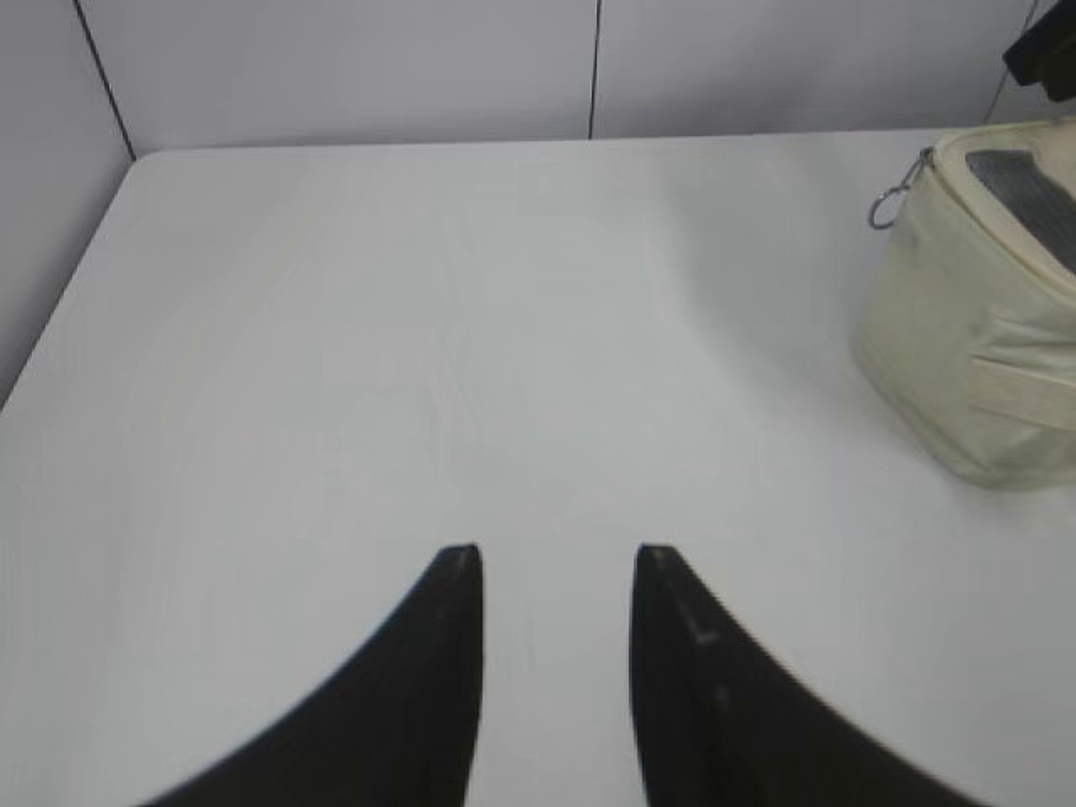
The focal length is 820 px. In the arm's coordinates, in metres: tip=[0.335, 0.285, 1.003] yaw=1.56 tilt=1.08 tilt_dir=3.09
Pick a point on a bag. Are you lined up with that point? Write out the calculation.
Bag: pixel (975, 321)
Going straight down, the gripper lands: below the image
Offset right in the image ≈ 0.217 m
Offset up in the image ≈ 0.235 m
Image right, in the arm's axes = (cos(yaw), sin(yaw)) = (cos(1.56), sin(1.56)) = (0.011, 1.000)
Image up, in the arm's axes = (-sin(yaw), cos(yaw)) = (-1.000, 0.011)
Move = offset right * image right + offset up * image up = 0.217 * (0.011, 1.000) + 0.235 * (-1.000, 0.011) = (-0.233, 0.220) m
New position = tip + move = (0.335, 0.285) + (-0.233, 0.220) = (0.102, 0.505) m
Distance to move = sqrt((-0.233)^2 + 0.220^2) = 0.320 m
Lined up (within 0.02 m)? 0.320 >= 0.02, so no
